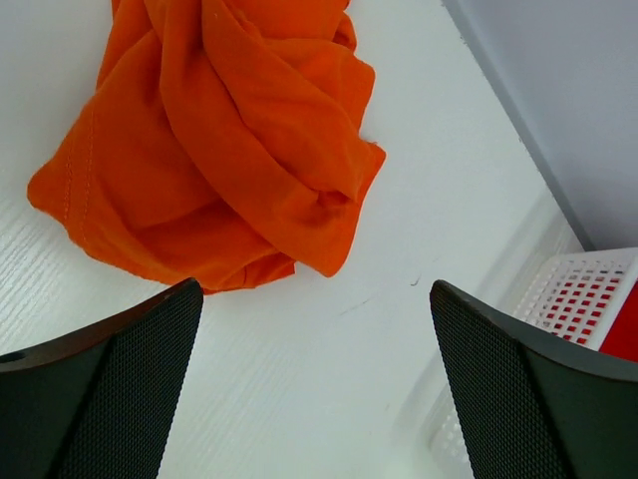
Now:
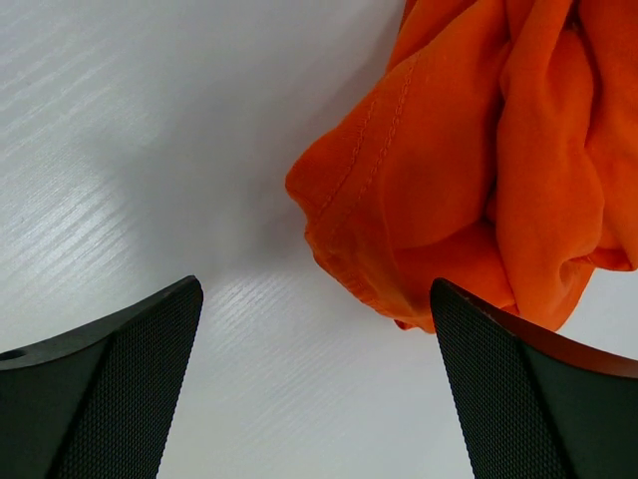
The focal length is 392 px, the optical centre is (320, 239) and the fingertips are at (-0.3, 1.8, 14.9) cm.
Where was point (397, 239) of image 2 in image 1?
[136, 221]
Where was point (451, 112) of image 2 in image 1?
[133, 122]
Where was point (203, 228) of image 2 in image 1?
out of view
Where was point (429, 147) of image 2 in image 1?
[127, 150]
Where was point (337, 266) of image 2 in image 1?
[104, 255]
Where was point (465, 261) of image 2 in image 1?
[212, 227]
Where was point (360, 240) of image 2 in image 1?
[104, 230]
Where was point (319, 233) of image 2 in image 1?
[72, 231]
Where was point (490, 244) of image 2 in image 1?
[227, 210]
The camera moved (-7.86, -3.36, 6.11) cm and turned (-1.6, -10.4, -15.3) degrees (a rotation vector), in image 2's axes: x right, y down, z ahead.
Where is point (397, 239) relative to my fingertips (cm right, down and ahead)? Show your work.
Match in image 1: (136, 221)
Lens distortion: small
With the camera's turn undone = (136, 221) rotated by (1.6, 10.4, 15.3) degrees = (227, 176)
Parallax in x = 227 - 397 = -170 px
Pixels from centre = 227 - 320 = -93 px
Depth = (focal length · move right - pixels from centre · move ahead) / parallax = (392 · (-7.86) - (-93) · 6.11) / (-170) = (-3081.12 - (-568.23)) / (-170) = -2512.89 / (-170) = 14.8 cm
Right of the camera = (x - centre x) · depth / focal length = (397 - 320) · 14.8 / 392 = 2.9 cm
Down from the camera = (y - centre y) · depth / focal length = (239 - 239) · 14.8 / 392 = 0.0 cm
Offset = (right, down, depth) - fingertips = (2.9, 0.0, 14.8) - (-0.3, 1.8, 14.9) = (3.2, -1.8, -0.1) cm
Between the fingers? maybe
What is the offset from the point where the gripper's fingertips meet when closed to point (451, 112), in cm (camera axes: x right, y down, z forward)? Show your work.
Match in image 1: (133, 122)
Lens distortion: small
With the camera's turn undone = (133, 122) rotated by (1.6, 10.4, 15.3) degrees = (248, 83)
Parallax in x = 248 - 451 = -203 px
Pixels from centre = 248 - 320 = -72 px
Depth = (focal length · move right - pixels from centre · move ahead) / parallax = (392 · (-7.86) - (-72) · 6.11) / (-203) = (-3081.12 - (-439.92)) / (-203) = -2641.2 / (-203) = 13.0 cm
Right of the camera = (x - centre x) · depth / focal length = (451 - 320) · 13.0 / 392 = 4.3 cm
Down from the camera = (y - centre y) · depth / focal length = (112 - 239) · 13.0 / 392 = -4.2 cm
Offset = (right, down, depth) - fingertips = (4.3, -4.2, 13.0) - (-0.3, 1.8, 14.9) = (4.6, -6.0, -1.9) cm
Between the fingers? no
